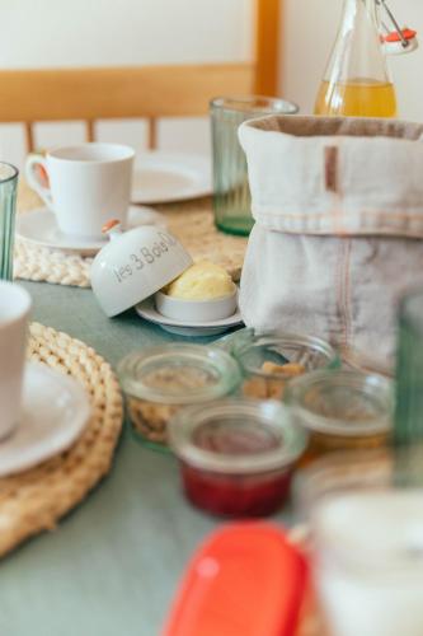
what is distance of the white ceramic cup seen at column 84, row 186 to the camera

The camera is 143.0 centimeters from the white ceramic cup seen at column 84, row 186.

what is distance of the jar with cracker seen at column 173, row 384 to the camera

The camera is 109.8 centimeters from the jar with cracker seen at column 173, row 384.

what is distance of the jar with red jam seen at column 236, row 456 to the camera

The camera is 101.1 centimeters from the jar with red jam seen at column 236, row 456.

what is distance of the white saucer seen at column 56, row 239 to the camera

The camera is 145.2 centimeters from the white saucer seen at column 56, row 239.

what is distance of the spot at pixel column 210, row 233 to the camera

The camera is 151.2 centimeters from the spot at pixel column 210, row 233.

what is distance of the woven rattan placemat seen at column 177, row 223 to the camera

The camera is 154.3 centimeters from the woven rattan placemat seen at column 177, row 223.

